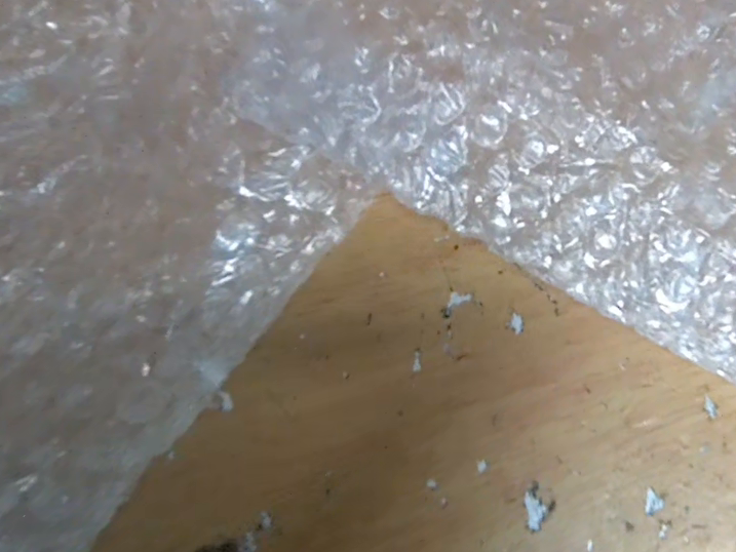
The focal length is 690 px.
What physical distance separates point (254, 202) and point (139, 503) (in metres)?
0.060

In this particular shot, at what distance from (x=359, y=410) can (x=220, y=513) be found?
0.033 metres

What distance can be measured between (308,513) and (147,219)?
6.7cm

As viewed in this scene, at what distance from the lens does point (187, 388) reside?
0.154 meters

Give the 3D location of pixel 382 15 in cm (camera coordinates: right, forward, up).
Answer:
(0.4, 15.8, 5.8)

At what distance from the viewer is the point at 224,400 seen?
0.155m

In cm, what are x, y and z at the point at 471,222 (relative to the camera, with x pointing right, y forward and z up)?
(2.5, 15.8, 1.2)

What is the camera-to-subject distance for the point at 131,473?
0.153 meters

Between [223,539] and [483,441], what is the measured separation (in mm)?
56

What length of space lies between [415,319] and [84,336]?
0.067m

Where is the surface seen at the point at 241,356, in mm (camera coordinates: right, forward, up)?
(-25, 155, -15)

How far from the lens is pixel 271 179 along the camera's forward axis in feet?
0.512

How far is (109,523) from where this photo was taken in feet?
0.500

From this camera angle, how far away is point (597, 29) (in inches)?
6.23

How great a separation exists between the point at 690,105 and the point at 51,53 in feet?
0.478

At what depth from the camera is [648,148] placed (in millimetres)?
158

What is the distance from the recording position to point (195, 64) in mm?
156

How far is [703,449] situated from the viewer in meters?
0.158
